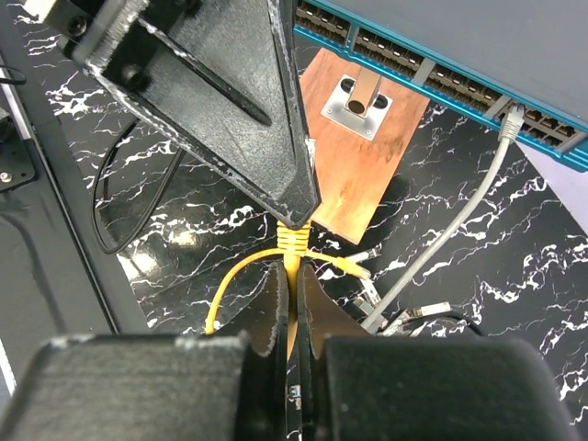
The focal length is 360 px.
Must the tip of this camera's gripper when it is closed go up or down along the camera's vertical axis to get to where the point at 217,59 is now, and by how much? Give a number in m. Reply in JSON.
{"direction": "up", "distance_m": 0.074}

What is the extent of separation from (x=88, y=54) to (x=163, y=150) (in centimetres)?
48.4

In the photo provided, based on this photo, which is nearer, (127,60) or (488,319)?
(127,60)

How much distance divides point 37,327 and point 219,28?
503 millimetres

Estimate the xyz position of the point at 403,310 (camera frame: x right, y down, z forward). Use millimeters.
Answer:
(158, 129, 534)

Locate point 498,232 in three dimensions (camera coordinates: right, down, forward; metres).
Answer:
(0.339, 0.014, 0.603)

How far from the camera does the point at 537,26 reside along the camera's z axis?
11.84 inches

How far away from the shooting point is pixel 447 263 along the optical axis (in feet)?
1.877

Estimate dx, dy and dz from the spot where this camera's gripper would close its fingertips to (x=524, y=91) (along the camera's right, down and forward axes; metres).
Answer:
(0.176, -0.122, 0.125)

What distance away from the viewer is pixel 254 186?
0.127m

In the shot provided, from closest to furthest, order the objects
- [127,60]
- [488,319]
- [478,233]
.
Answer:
[127,60] < [488,319] < [478,233]

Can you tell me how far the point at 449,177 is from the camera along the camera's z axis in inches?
24.55

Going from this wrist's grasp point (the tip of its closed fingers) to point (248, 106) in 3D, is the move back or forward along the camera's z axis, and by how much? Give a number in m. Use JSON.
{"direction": "back", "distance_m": 0.029}

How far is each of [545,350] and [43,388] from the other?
45 millimetres

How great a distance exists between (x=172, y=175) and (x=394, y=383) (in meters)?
0.558

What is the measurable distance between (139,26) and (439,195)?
0.579 m

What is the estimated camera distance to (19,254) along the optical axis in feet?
1.590

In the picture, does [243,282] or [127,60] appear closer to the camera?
[127,60]

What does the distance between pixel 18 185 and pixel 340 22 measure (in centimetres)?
49.9

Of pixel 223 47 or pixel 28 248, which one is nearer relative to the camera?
pixel 223 47

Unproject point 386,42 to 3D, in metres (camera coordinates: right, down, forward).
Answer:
(0.073, -0.149, 0.292)

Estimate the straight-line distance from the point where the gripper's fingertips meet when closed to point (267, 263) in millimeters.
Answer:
386

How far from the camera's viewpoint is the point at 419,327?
52.7 cm

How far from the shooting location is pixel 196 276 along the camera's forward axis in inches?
20.13

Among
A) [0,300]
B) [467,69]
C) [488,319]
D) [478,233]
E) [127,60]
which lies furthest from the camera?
[478,233]

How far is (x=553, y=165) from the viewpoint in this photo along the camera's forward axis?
0.657 metres

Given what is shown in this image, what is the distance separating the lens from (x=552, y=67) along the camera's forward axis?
286mm
